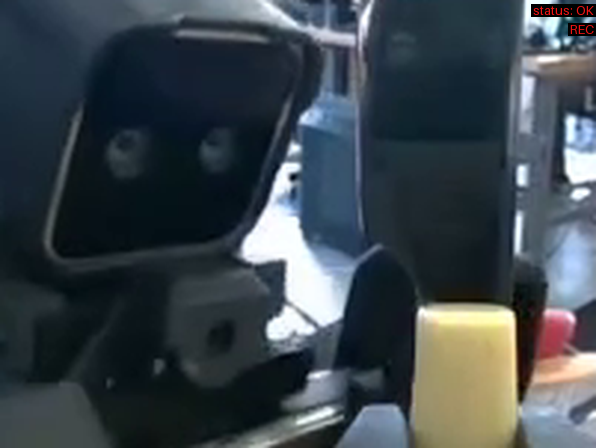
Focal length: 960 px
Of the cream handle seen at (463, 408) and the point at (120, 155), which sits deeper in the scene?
The point at (120, 155)
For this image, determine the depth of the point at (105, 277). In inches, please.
~6.9 inches
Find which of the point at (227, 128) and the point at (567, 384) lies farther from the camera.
The point at (567, 384)
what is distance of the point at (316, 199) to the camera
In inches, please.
~162.3 inches
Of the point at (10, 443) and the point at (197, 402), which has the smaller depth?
The point at (10, 443)
